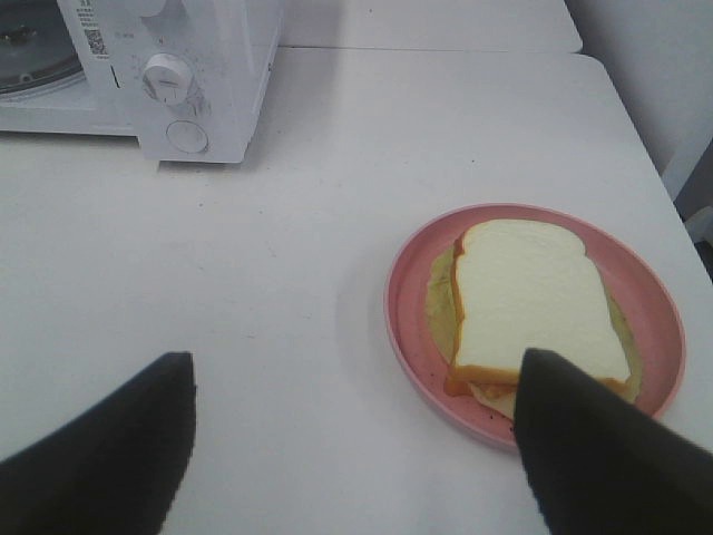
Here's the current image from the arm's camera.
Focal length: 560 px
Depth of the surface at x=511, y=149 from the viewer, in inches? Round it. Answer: Approx. 22 inches.
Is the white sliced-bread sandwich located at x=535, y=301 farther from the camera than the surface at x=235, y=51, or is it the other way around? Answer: The surface at x=235, y=51.
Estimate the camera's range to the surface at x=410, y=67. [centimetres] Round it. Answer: Approx. 67 centimetres.
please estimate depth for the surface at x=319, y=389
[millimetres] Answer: Approx. 386 millimetres.
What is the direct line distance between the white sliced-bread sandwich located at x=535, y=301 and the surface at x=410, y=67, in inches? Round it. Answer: Approx. 15 inches.
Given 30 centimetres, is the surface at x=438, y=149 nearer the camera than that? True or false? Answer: False.
